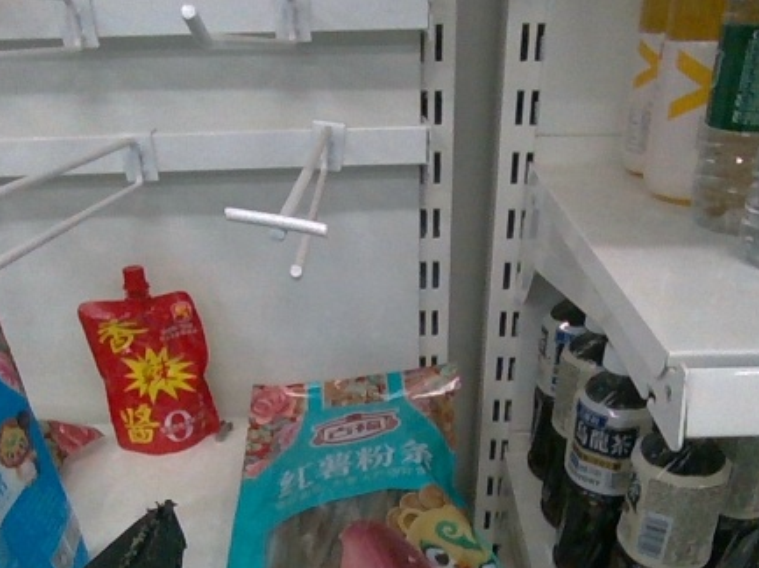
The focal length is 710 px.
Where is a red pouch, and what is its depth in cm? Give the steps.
Pixel: (148, 342)
Edge pixels: (102, 374), (206, 342)
Apparent size = √((206 - 102)² + (374 - 342)²) = 109 px
Physical size ≈ 9.3 cm
Distance from the camera = focal length · physical size / apparent size = 710 · 9.3 / 109 = 60.6 cm
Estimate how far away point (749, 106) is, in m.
0.384
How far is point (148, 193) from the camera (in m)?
0.590
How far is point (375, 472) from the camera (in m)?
0.539
